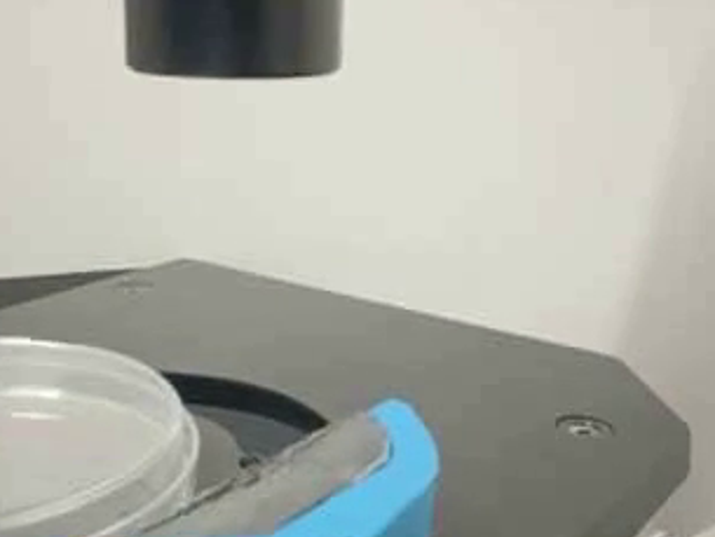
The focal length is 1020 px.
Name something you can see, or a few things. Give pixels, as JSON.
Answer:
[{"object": "stage", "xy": [460, 392]}]

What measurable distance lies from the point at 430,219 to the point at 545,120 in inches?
2.75

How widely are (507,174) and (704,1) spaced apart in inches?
3.88

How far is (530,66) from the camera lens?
0.419 metres

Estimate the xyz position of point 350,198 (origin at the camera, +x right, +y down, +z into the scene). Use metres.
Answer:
(-0.004, -0.033, 0.486)

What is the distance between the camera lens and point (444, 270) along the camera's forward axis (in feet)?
1.510

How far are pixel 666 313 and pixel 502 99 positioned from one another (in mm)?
108

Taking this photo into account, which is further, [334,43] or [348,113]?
[348,113]

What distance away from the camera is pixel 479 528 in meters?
0.179

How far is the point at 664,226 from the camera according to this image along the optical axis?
396 mm

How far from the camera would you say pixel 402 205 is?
469 millimetres

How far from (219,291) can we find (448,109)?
0.629ft

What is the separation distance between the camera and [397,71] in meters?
0.459

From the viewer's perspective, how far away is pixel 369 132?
473 mm

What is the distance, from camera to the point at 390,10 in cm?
45.5

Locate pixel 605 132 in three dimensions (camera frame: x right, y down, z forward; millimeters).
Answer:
(94, -52, 405)
